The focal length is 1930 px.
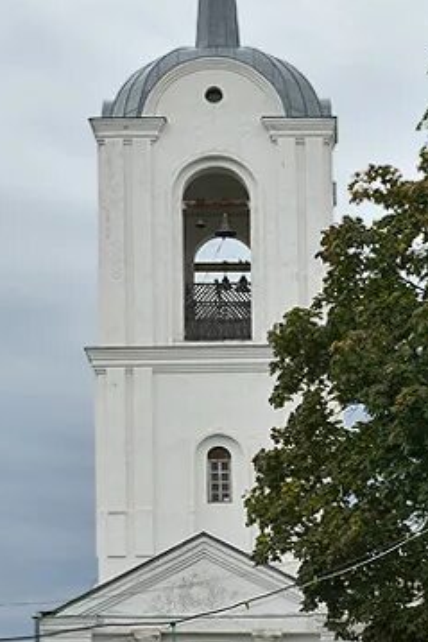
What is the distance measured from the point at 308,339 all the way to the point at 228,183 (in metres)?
20.4

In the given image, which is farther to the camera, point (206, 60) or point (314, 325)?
point (206, 60)

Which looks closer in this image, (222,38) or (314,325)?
(314,325)

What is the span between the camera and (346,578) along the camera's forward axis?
2595cm

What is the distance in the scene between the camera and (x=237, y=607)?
42.8 meters

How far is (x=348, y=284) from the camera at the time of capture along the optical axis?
2700 cm

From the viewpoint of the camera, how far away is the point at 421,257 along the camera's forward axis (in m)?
26.4

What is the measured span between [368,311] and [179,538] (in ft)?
65.4

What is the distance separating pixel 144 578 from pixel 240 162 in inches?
405

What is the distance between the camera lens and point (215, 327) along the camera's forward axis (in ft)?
152

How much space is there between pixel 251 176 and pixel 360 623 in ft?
67.5

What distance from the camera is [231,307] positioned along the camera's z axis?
152 feet

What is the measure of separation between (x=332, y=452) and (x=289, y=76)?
2165cm

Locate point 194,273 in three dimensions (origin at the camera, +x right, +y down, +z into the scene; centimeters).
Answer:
(-48, -115, 4706)

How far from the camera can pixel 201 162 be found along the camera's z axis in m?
46.3

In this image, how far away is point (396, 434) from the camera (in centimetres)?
2388

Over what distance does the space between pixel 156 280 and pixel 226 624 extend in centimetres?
824

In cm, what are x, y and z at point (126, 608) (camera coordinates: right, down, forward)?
(-197, 645, 4322)

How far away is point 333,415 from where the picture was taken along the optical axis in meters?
27.7

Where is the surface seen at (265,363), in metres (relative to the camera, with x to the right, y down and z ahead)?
(1.23, 1.00, 45.71)

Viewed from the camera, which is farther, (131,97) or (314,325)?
(131,97)
